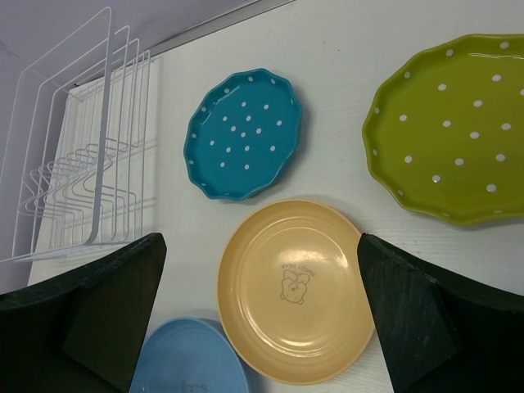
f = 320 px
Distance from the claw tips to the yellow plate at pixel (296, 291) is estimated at 247 mm.
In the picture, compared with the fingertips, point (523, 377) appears lower.
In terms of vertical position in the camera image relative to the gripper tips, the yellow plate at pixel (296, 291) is further down.
